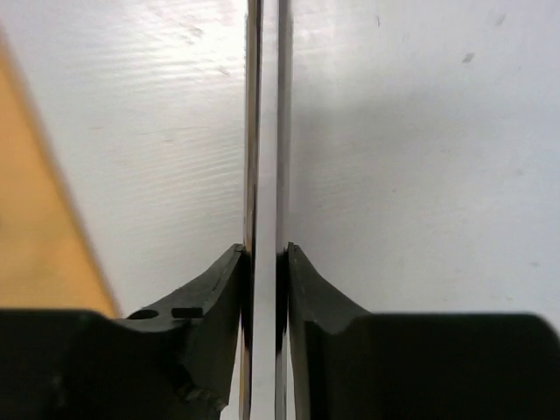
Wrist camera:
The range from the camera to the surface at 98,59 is 182 millimetres.
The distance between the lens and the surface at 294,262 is 120 millimetres.
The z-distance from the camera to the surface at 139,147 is 199 millimetres.
